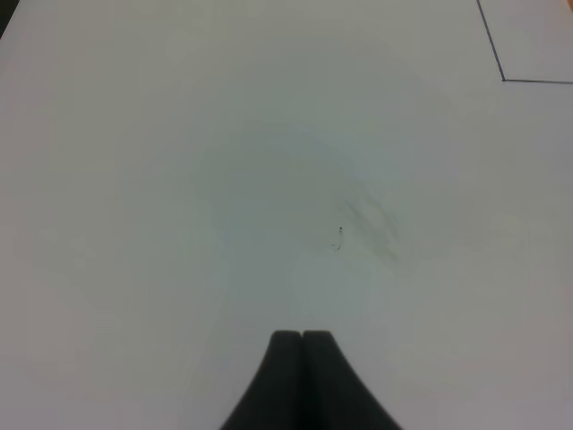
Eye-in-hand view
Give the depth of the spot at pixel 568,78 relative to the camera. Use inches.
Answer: About 19.9 inches
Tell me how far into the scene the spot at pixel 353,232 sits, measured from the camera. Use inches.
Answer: About 16.2 inches
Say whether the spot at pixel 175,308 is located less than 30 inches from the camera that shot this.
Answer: Yes
